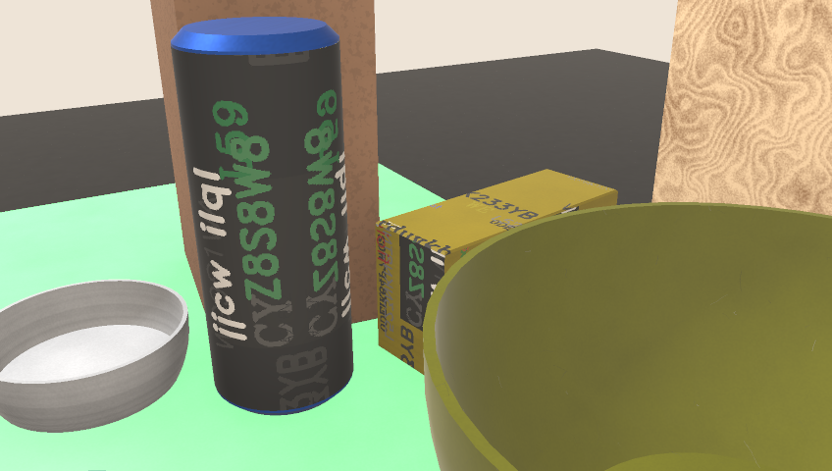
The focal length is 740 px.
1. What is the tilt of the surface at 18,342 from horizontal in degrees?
74
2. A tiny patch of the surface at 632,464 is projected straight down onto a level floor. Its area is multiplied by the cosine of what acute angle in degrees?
2
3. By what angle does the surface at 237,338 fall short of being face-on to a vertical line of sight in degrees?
90
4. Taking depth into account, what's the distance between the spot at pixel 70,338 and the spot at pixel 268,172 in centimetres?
14.2
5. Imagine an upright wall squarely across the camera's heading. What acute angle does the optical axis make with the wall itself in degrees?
67
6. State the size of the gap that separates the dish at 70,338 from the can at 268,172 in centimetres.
1.0
